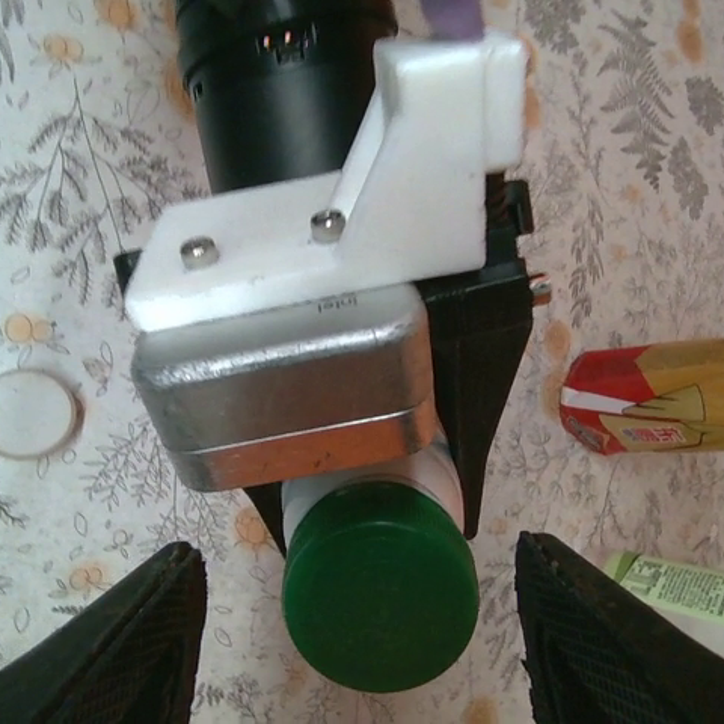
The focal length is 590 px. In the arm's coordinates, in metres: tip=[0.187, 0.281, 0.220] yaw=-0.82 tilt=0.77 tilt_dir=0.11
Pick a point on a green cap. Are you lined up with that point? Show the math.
Green cap: at (380, 589)
Spot straight below the gripper: (311, 547)
Error right in the picture ≈ 0.012 m
Error up in the picture ≈ -0.009 m
Picture right, in the arm's axes = (cos(yaw), sin(yaw)) = (cos(-0.82), sin(-0.82)) = (0.682, -0.731)
Picture up, in the arm's axes = (-sin(yaw), cos(yaw)) = (0.731, 0.682)
Move = error right × picture right + error up × picture up = 0.012 × (0.682, -0.731) + (-0.009) × (0.731, 0.682) = (0.002, -0.015) m
Goal = tip + move = (0.187, 0.281) + (0.002, -0.015) = (0.189, 0.266) m
Length of the move = √(0.002² + (-0.015)²) = 0.015 m
Lined up (within 0.02 m)? 0.015 < 0.02, so yes
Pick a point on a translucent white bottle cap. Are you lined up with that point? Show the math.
Translucent white bottle cap: at (24, 414)
Spot straight below the gripper: (311, 547)
Error right in the picture ≈ -0.048 m
Error up in the picture ≈ 0.034 m
Picture right, in the arm's axes = (cos(yaw), sin(yaw)) = (cos(-0.82), sin(-0.82)) = (0.682, -0.731)
Picture up, in the arm's axes = (-sin(yaw), cos(yaw)) = (0.731, 0.682)
Move = error right × picture right + error up × picture up = -0.048 × (0.682, -0.731) + 0.034 × (0.731, 0.682) = (-0.008, 0.058) m
Goal = tip + move = (0.187, 0.281) + (-0.008, 0.058) = (0.179, 0.339) m
Length of the move = √((-0.008)² + 0.058²) = 0.059 m
Lined up (within 0.02 m)? 0.059 ≥ 0.02, so no
